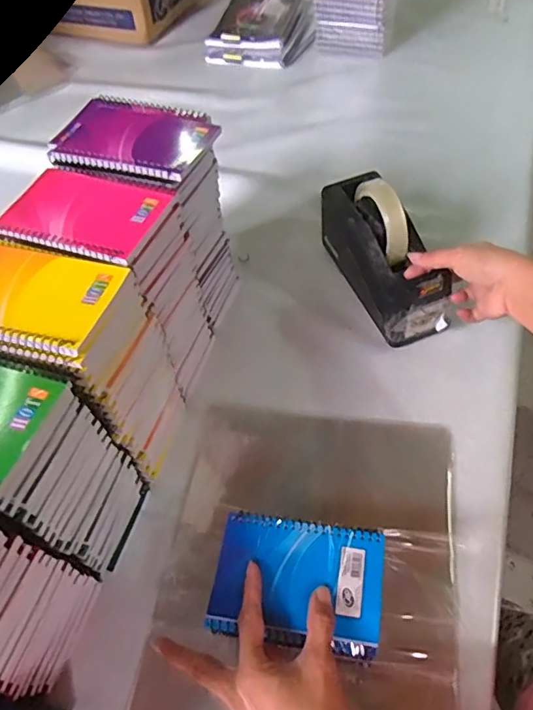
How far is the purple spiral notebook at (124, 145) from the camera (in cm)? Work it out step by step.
Endpoints: (65, 126), (211, 151)
Real size ≈ 13.7 cm
Size in the image = √((211 - 65)² + (151 - 126)²) = 148 px
Focal length ≈ 510 px
Distance = focal length · real size / size in the image = 510 · 13.7 / 148 = 47.2 cm
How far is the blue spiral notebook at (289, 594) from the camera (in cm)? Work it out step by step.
Endpoints: (215, 571), (382, 599)
Real size ≈ 13.3 cm
Size in the image = √((382 - 215)² + (599 - 571)²) = 169 px
Distance = focal length · real size / size in the image = 510 · 13.3 / 169 = 40.1 cm
